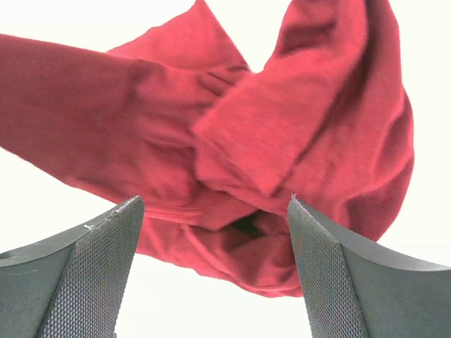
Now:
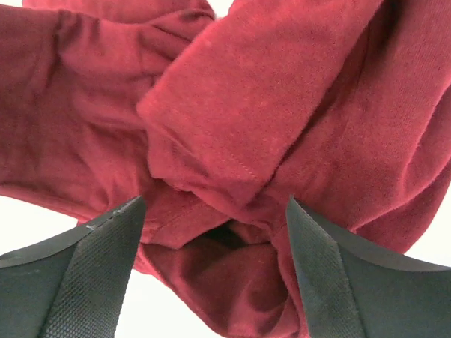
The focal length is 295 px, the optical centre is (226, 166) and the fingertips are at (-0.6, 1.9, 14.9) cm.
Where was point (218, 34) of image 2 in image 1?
[256, 80]
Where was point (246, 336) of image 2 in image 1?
[270, 285]
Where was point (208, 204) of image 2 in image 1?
[239, 199]
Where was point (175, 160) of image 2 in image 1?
[216, 166]
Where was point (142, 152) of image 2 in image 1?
[187, 162]
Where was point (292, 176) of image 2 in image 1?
[304, 172]
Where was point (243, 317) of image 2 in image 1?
[268, 273]
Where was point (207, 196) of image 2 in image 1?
[239, 193]
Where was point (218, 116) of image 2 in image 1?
[252, 132]
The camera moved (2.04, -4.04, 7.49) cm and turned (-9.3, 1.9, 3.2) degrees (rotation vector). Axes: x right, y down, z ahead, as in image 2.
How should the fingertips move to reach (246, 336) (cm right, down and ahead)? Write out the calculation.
In image 1: (270, 285)
Lens distortion: small
Without the rotation = (270, 285) rotated by (9.3, -1.9, -3.2) degrees = (263, 230)
Shift in y = 230 - 336 = -106 px
Pixels from centre = 230 - 166 = 64 px
Depth = (focal length * move down - pixels from centre * move ahead) / shift = (295 * (-4.04) - 64 * 7.49) / (-106) = (-1191.8 - 479.36) / (-106) = -1671.16 / (-106) = 15.8 cm
Right of the camera = (x - centre x) * depth / focal length = (246 - 226) * 15.8 / 295 = 1.1 cm
Down from the camera = (y - centre y) * depth / focal length = (336 - 166) * 15.8 / 295 = 9.1 cm
From the fingertips = (right, down, depth) - fingertips = (1.1, 9.1, 15.8) - (-0.6, 1.9, 14.9) = (1.7, 7.2, 0.9) cm
Between the fingers? no
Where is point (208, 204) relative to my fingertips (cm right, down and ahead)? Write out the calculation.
In image 1: (239, 199)
Lens distortion: small
Without the rotation = (239, 199) rotated by (9.3, -1.9, -3.2) degrees = (230, 150)
Shift in y = 150 - 204 = -54 px
Pixels from centre = 150 - 166 = -16 px
Depth = (focal length * move down - pixels from centre * move ahead) / shift = (295 * (-4.04) - (-16) * 7.49) / (-54) = (-1191.8 - (-119.84)) / (-54) = -1071.96 / (-54) = 19.9 cm
Right of the camera = (x - centre x) * depth / focal length = (208 - 226) * 19.9 / 295 = -1.2 cm
Down from the camera = (y - centre y) * depth / focal length = (204 - 166) * 19.9 / 295 = 2.6 cm
From the fingertips = (right, down, depth) - fingertips = (-1.2, 2.6, 19.9) - (-0.6, 1.9, 14.9) = (-0.6, 0.7, 5.0) cm
Between the fingers? no
